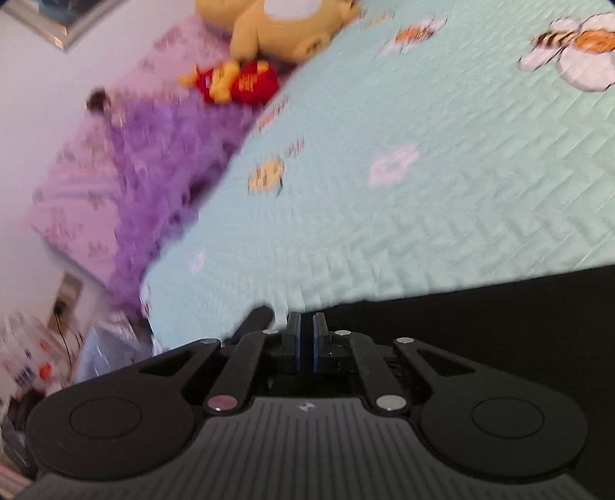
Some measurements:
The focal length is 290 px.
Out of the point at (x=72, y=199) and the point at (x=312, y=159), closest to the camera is the point at (x=312, y=159).
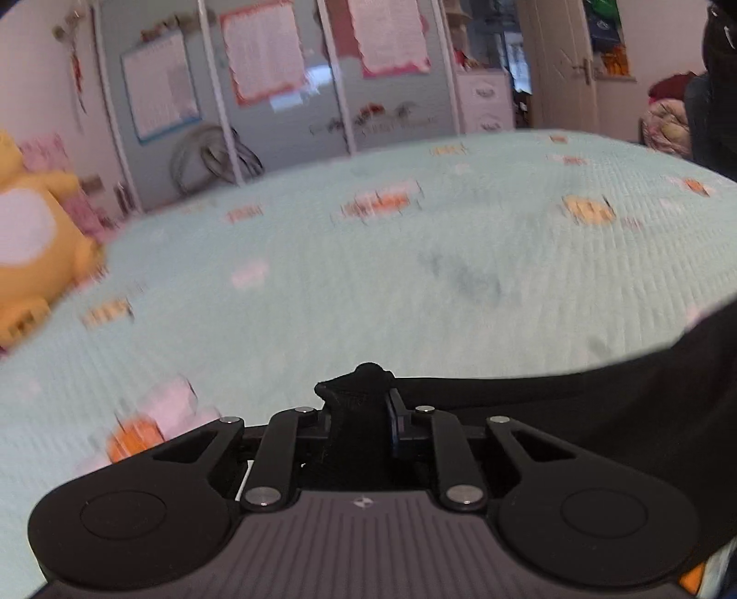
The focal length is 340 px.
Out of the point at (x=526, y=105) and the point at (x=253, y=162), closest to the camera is the point at (x=253, y=162).
